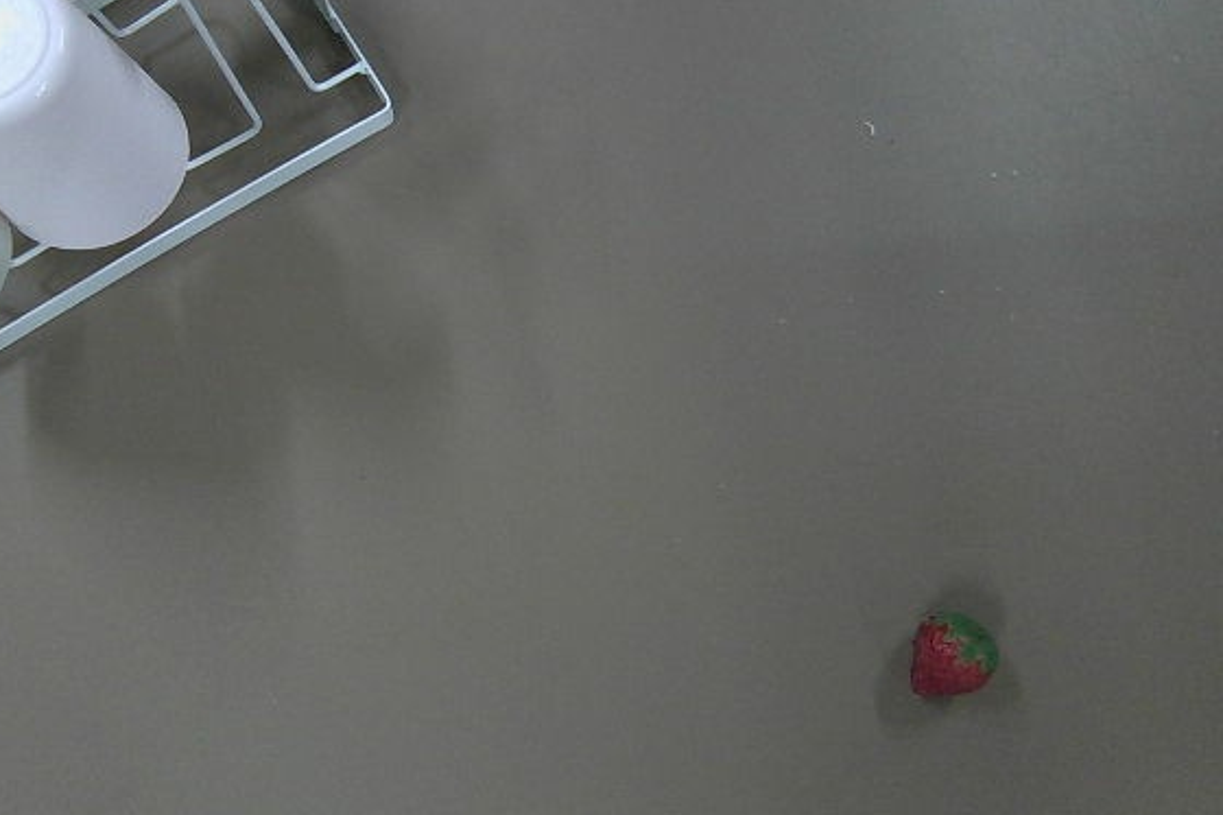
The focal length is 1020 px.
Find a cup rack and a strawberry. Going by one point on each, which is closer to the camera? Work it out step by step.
Cup rack: pixel (230, 20), depth ~ 49.1 cm
Strawberry: pixel (953, 650), depth ~ 39.9 cm
Comparison: 39.9 < 49.1
Closer to the camera: strawberry
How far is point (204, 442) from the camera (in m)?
0.444
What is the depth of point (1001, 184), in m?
0.473
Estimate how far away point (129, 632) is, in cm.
42.6
